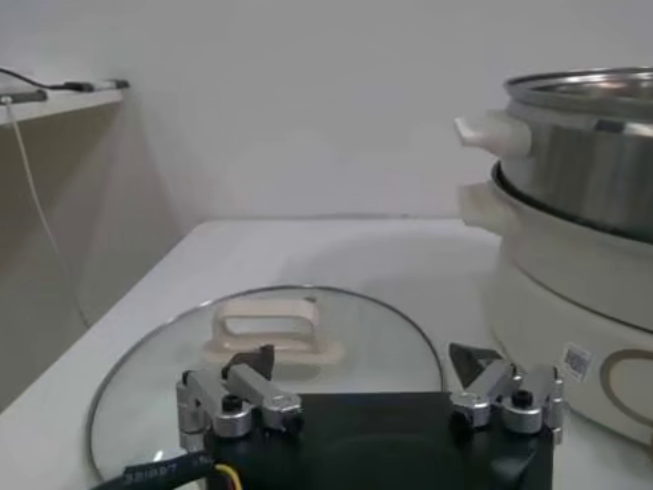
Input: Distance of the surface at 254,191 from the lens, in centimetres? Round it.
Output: Approximately 70 cm.
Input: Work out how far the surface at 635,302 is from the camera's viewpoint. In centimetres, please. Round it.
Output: Approximately 25 cm.
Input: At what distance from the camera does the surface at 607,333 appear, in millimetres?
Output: Approximately 265 mm.
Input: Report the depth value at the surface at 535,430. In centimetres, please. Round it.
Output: Approximately 15 cm.
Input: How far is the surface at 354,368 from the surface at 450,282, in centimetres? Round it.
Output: Approximately 18 cm.
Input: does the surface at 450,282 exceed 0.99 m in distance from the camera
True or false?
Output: False.
